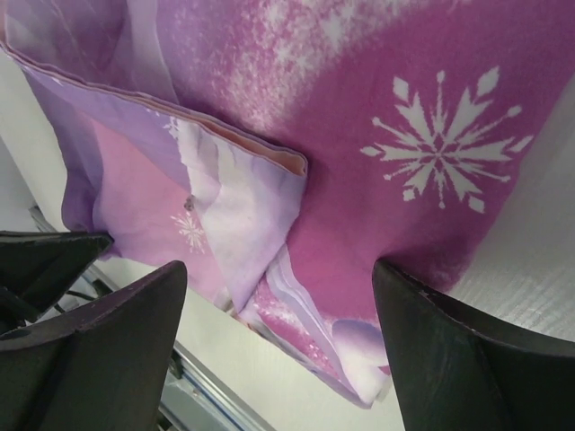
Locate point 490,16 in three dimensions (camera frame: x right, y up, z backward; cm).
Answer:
(4.6, 4.6, -7.8)

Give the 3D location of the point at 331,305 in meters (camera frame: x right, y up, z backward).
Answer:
(0.022, -0.044, -0.179)

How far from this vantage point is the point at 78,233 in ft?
0.993

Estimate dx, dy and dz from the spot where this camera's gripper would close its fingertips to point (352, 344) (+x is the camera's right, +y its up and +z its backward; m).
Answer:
(0.038, -0.046, -0.037)

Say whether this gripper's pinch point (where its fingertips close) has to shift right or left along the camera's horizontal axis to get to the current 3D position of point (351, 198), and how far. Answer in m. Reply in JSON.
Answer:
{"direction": "right", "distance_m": 0.028}

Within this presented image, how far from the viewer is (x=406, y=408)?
109mm

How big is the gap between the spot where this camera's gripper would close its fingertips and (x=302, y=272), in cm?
3.3

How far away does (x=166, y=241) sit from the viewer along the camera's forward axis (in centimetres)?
27.2

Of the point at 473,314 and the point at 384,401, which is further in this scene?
the point at 384,401

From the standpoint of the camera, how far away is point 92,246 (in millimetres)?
305

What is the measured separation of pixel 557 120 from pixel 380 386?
0.158 meters

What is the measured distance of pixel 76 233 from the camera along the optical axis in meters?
0.302

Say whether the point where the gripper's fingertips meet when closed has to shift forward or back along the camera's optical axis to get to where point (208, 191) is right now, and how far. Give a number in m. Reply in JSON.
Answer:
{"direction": "forward", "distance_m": 0.040}

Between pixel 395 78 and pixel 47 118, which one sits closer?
pixel 395 78

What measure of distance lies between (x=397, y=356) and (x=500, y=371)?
5.9cm

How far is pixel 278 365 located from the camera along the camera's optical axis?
0.891ft

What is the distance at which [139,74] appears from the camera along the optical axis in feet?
0.573

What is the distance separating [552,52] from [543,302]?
72 millimetres

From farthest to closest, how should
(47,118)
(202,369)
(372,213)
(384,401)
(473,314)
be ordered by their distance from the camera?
(202,369) → (47,118) → (384,401) → (372,213) → (473,314)

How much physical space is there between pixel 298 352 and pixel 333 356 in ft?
0.102

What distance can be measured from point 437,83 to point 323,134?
42 millimetres

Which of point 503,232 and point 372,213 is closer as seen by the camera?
point 503,232

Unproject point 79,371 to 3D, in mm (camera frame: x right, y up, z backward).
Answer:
(-42, -31, -70)

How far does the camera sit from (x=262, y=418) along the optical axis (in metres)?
0.388

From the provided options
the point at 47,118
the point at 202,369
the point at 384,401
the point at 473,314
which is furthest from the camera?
the point at 202,369

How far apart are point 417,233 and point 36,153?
43.7 centimetres

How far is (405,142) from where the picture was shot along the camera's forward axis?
0.352ft
